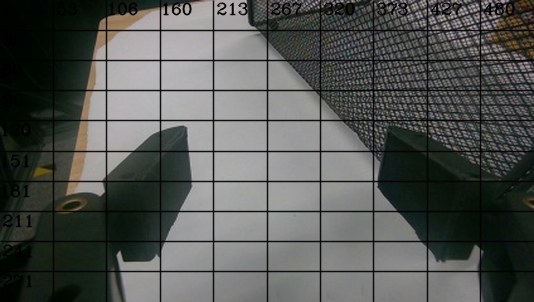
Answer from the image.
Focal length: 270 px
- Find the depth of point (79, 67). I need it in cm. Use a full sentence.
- From the look of it, point (79, 67) is 122.0cm from the camera.
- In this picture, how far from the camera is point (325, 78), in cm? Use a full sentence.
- The distance between the lens and point (325, 78) is 25.4cm.
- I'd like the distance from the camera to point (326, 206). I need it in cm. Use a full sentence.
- The camera's distance to point (326, 206) comes out to 15.9cm.
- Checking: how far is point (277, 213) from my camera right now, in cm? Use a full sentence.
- Measured from the camera, point (277, 213) is 15.8cm away.
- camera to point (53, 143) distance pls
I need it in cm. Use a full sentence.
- The camera sees point (53, 143) at a depth of 118.7cm.
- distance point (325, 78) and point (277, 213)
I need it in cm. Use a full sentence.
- As the crow flies, point (325, 78) to point (277, 213) is 14.9cm.
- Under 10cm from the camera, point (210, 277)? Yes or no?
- no
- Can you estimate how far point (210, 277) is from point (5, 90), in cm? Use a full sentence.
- From point (5, 90) to point (210, 277) it is 133.3cm.
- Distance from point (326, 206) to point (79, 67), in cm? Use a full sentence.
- The real-world distance between point (79, 67) and point (326, 206) is approximately 143.6cm.
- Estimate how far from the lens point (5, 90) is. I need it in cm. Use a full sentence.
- In this image, the depth of point (5, 90) is roughly 101.9cm.
